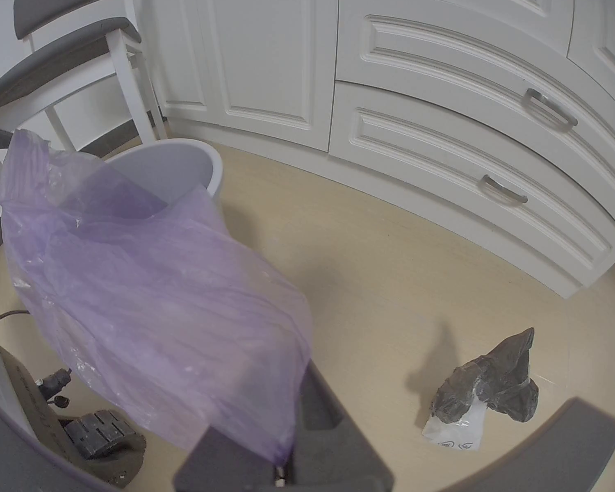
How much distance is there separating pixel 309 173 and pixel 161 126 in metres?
0.536

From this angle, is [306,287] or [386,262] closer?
[306,287]

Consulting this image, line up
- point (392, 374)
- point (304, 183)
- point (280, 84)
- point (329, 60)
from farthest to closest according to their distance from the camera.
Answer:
point (304, 183) → point (280, 84) → point (329, 60) → point (392, 374)

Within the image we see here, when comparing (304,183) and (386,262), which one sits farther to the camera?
(304,183)

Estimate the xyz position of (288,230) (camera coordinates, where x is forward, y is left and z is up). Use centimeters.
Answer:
(45.9, 4.2, 3.4)

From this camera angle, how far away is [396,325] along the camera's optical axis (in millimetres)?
346

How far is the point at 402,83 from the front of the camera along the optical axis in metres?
0.314

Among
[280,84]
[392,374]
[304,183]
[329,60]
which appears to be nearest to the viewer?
[392,374]

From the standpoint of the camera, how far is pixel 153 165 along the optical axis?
0.245m

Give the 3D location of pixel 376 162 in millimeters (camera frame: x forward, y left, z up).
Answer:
(465, -162, 189)

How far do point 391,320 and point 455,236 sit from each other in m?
0.301

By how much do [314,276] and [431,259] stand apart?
0.865ft

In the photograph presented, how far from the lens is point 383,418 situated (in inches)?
10.07

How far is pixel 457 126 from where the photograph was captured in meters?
0.320

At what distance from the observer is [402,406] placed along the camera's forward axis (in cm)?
26.6

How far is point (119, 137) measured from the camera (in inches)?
27.85

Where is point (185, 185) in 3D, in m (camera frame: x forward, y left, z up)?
(0.273, 0.178, 0.090)

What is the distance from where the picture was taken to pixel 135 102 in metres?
0.243

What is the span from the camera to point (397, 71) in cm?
30.2

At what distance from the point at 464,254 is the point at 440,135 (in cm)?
27.6

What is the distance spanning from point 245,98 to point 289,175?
0.841 ft

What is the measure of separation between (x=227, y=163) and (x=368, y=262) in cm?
51.3

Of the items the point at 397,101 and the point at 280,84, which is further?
the point at 280,84
